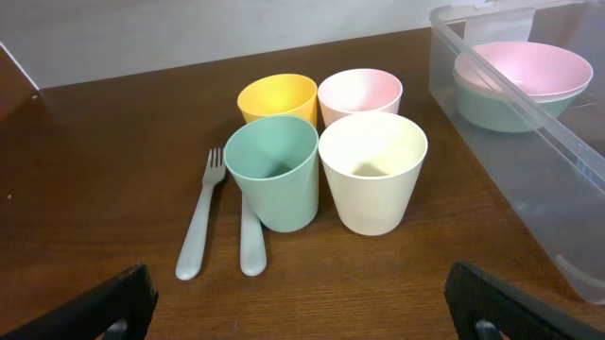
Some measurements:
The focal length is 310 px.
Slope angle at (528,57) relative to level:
67 deg
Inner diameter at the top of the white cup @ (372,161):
70 mm
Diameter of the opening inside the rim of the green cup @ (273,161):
70 mm
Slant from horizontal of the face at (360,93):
84 deg
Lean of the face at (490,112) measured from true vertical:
6 deg
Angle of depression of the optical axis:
43 deg
